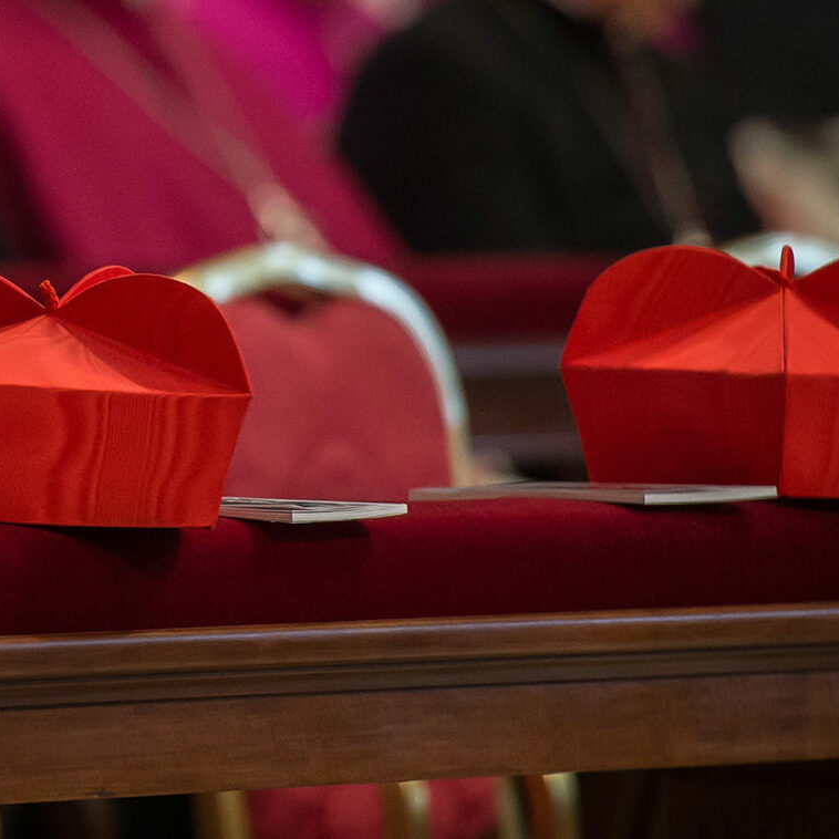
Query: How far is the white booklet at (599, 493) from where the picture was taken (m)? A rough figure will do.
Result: 1.44 meters.
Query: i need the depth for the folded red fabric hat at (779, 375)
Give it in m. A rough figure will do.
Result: 1.45 meters.
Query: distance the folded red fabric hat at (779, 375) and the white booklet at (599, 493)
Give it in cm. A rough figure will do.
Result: 10 centimeters.
